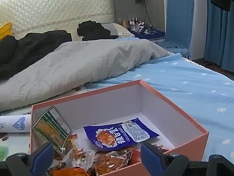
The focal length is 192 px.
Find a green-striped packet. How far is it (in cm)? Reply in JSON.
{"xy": [51, 127], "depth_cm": 50.5}
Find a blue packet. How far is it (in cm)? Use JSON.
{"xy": [120, 134], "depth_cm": 49.5}
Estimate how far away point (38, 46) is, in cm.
97.7
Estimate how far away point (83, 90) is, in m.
0.799
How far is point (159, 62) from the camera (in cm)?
97.9
